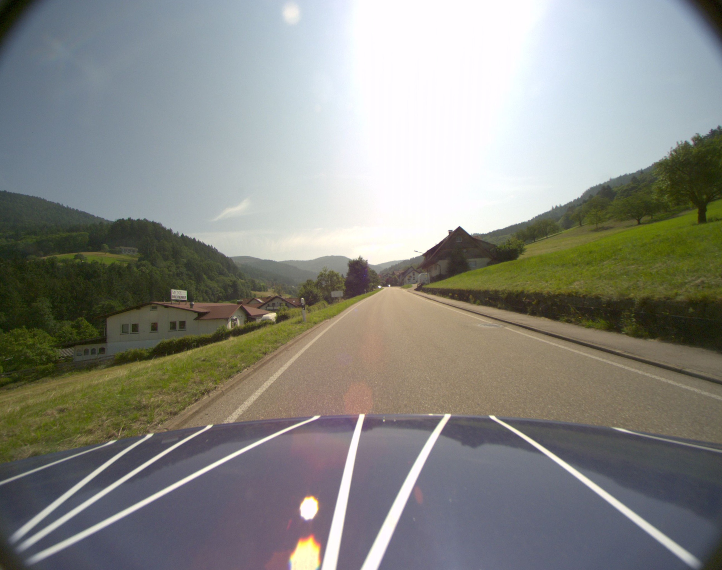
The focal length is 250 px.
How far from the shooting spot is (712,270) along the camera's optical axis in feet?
18.0

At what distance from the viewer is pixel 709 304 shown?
486cm

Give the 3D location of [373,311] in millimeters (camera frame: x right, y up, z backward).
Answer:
(676, -1484, -16025)

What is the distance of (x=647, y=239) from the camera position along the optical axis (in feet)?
31.0

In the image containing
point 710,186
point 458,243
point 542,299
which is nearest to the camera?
point 542,299

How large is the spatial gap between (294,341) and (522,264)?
48.6 ft

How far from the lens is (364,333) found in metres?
8.89

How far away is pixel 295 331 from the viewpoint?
888 cm

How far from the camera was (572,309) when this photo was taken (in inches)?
318

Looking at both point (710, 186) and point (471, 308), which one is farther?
point (710, 186)

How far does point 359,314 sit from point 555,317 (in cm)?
933

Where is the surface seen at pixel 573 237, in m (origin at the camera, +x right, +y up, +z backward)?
(63.81, 15.10, -76.57)

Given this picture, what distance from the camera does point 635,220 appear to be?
74.9m

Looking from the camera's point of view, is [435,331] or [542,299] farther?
[542,299]

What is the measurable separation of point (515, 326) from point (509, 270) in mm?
8332

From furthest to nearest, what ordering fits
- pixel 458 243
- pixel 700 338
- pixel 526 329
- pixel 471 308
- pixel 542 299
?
pixel 458 243, pixel 471 308, pixel 542 299, pixel 526 329, pixel 700 338

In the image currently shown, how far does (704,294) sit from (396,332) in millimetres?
6933

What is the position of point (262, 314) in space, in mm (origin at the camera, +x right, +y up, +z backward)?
(-21001, -5582, -53276)

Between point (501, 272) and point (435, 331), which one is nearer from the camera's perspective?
point (435, 331)

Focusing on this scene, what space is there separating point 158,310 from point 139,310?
2439mm

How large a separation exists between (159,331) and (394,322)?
40.4 m

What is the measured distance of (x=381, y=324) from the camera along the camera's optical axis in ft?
35.5

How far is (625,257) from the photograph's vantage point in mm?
8414
